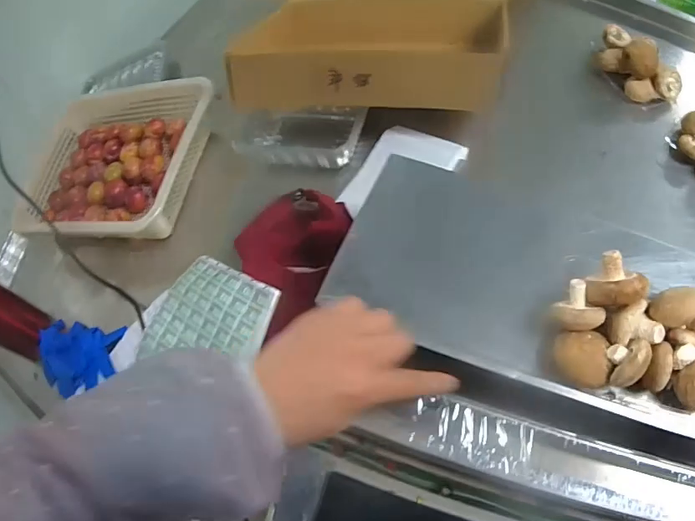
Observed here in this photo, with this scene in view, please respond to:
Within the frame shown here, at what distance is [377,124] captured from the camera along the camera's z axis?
2.310 feet

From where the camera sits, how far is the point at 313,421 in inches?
12.21

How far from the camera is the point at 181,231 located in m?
0.746

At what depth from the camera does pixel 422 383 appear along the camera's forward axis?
1.077 feet

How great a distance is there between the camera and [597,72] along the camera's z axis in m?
0.700

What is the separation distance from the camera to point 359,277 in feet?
1.491

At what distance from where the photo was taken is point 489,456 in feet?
1.212

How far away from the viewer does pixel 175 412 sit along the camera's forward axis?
27.6 cm
